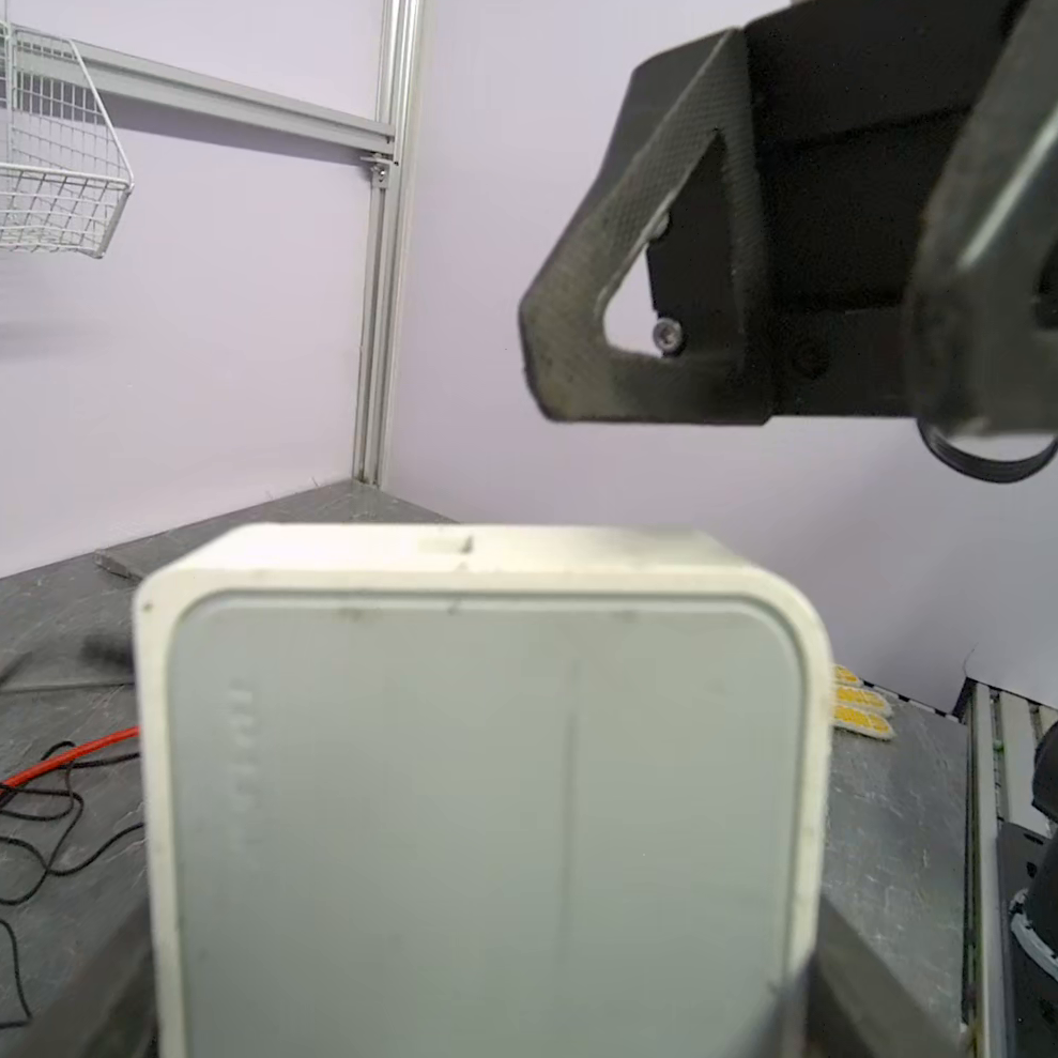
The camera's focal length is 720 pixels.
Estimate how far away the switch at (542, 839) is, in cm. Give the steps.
True size ≈ 6.8 cm
Edge pixels: (147, 839), (825, 839)
Size in the image = 825 − 147 = 678 px
Depth = focal length × true size / size in the image = 720 × 6.8 / 678 = 7.2 cm
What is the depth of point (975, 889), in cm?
44.7
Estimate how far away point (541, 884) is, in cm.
7.3
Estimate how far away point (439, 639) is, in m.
0.070
